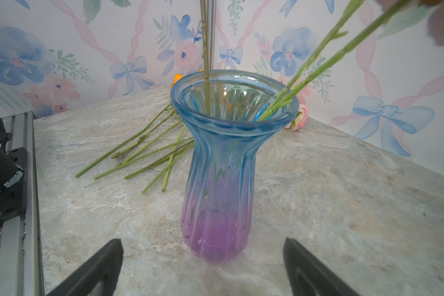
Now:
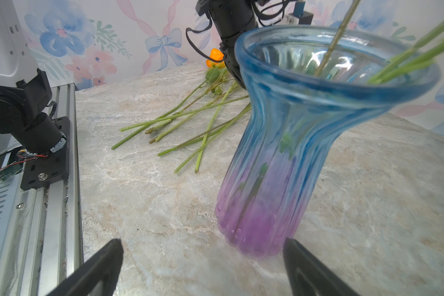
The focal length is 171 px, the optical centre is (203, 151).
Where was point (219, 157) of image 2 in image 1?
[185, 175]
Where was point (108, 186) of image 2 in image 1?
[72, 216]
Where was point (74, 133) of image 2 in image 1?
[32, 164]
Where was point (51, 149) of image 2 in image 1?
[4, 184]
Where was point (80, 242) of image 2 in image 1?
[41, 279]
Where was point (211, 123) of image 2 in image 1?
[177, 143]
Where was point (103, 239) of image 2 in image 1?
[67, 271]
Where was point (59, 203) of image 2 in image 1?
[15, 241]
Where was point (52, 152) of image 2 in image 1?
[5, 187]
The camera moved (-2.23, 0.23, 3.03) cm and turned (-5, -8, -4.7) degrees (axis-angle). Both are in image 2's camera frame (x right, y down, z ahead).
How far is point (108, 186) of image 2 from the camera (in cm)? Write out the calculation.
Match in image 1: (72, 216)
Lens distortion: small
Without the rotation = (72, 216) rotated by (5, 8, 4.7) degrees = (105, 186)
Parallax in x = 105 − 108 = -3 px, too small to triangulate
Depth by eye ≈ 30.3 cm
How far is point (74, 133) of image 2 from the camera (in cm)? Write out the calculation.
Match in image 1: (32, 164)
Lens distortion: small
Without the rotation = (32, 164) rotated by (5, 8, 4.7) degrees = (74, 137)
Parallax in y = 137 − 133 = 4 px, too small to triangulate
Depth by eye ≈ 40.0 cm
